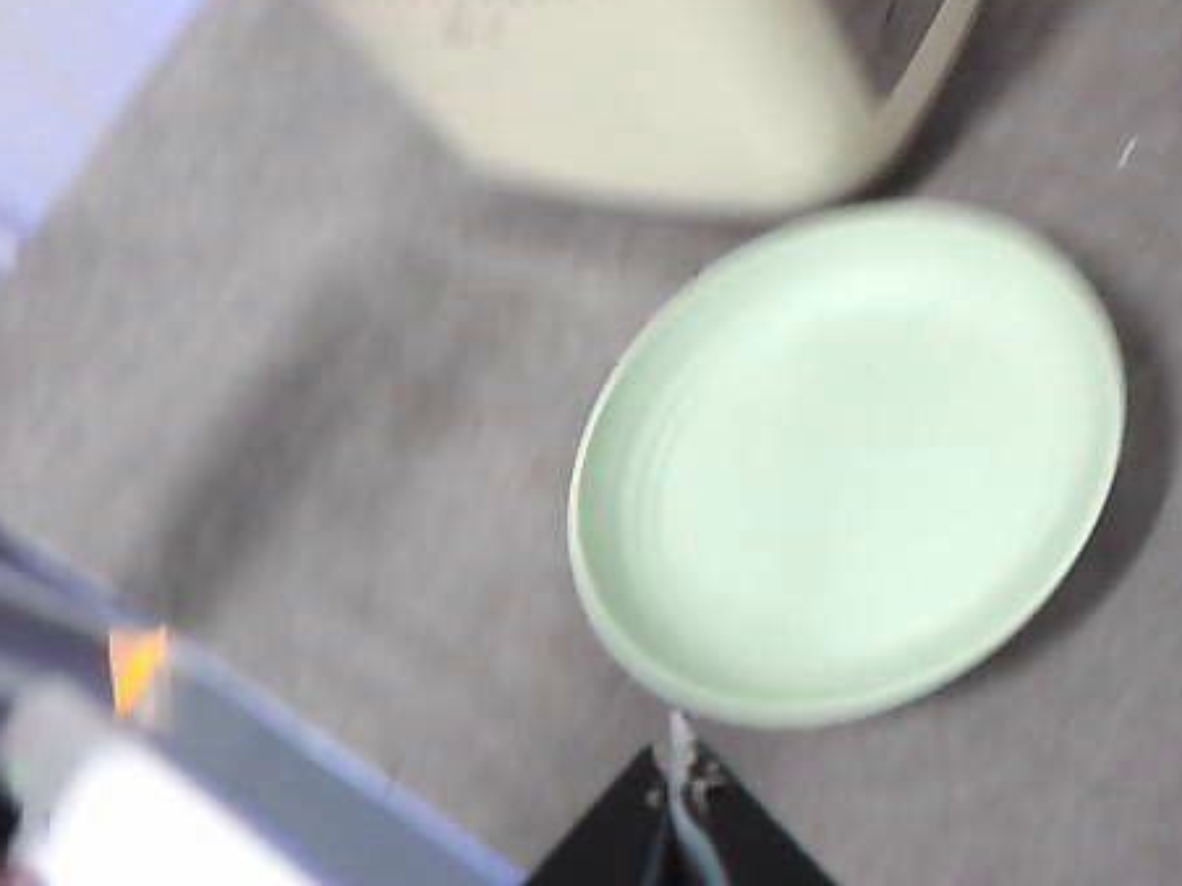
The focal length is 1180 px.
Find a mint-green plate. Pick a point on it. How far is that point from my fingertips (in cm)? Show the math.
Where the fingertips would meet: at (676, 775), depth ≈ 13.4 cm
Mint-green plate: at (856, 461), depth ≈ 42.2 cm
Forward = object depth - fingertip depth = 42.2 - 13.4 = 28.8 cm
Right of the fingertips ≈ 6.4 cm
Down from the fingertips ≈ -5.7 cm
Total distance = √(forward² + right² + down²) = √(28.8² + 6.4² + (-5.7)²) = 30.0 cm
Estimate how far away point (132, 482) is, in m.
0.628
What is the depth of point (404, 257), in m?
0.601
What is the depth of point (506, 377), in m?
0.530
